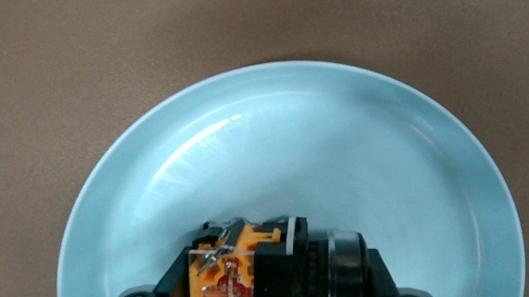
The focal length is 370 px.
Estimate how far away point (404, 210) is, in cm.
15.4
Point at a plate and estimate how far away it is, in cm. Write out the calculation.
Location: (334, 145)
Edge pixels: (85, 185), (507, 190)
Size in pixels = √((507 − 85)² + (190 − 185)²) = 422 px
Physical size ≈ 16.4 cm
Distance from the camera = focal length × physical size ÷ size in pixels = 370 × 16.4 ÷ 422 = 14.4 cm
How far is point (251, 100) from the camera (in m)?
0.141
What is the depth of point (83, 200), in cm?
13.1
